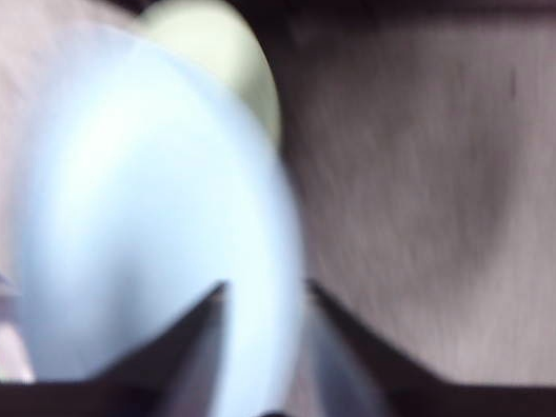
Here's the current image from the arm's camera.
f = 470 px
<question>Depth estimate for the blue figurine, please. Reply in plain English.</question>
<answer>I can't see the blue figurine here.</answer>
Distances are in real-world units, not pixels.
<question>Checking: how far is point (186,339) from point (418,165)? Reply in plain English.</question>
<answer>199 millimeters</answer>
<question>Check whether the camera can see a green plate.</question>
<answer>yep</answer>
